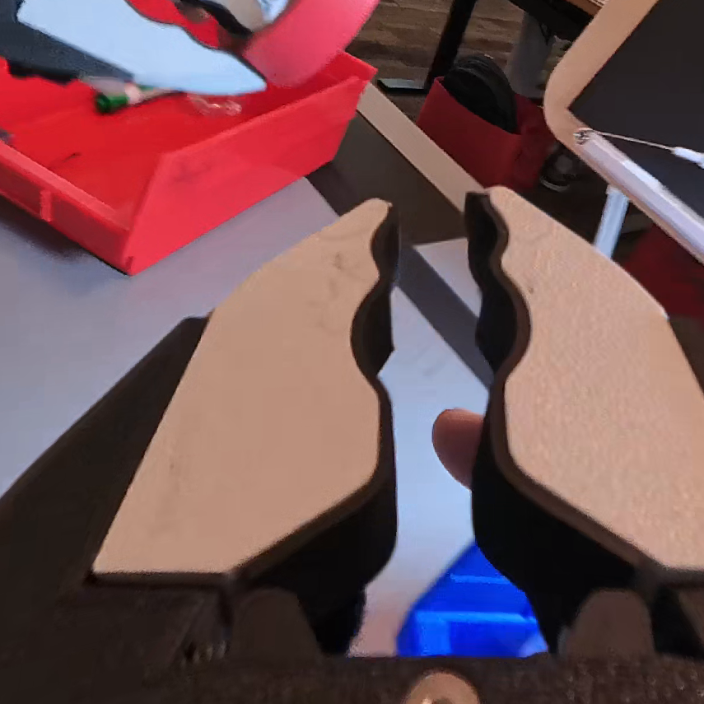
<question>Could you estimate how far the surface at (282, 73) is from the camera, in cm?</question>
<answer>26.6 centimeters.</answer>
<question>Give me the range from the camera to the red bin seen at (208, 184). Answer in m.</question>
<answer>0.461 meters.</answer>
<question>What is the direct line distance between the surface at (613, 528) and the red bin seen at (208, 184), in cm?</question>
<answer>43.4 centimeters.</answer>
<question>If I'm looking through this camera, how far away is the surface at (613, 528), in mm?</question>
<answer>67 millimeters.</answer>
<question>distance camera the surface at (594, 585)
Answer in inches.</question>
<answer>2.7 inches.</answer>
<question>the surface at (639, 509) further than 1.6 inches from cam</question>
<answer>Yes.</answer>
